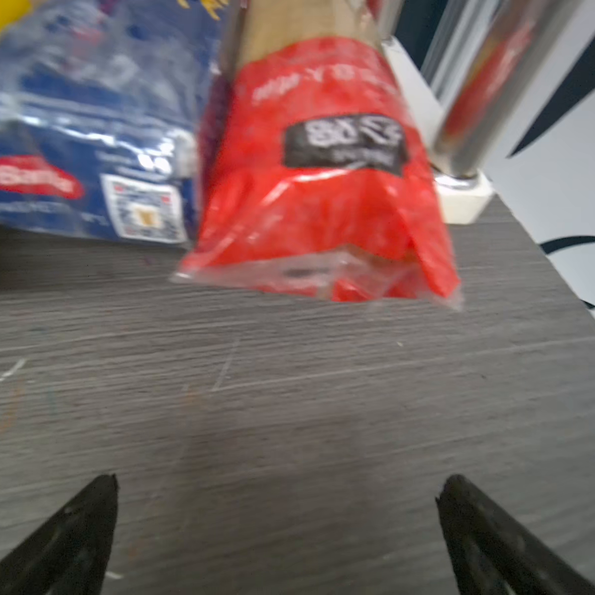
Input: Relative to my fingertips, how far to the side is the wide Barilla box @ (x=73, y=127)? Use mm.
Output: 50 mm left or so.
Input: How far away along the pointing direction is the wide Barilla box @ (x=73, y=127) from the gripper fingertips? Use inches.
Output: Close to 1.2 in.
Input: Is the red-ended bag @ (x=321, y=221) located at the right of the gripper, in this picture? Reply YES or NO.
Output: YES
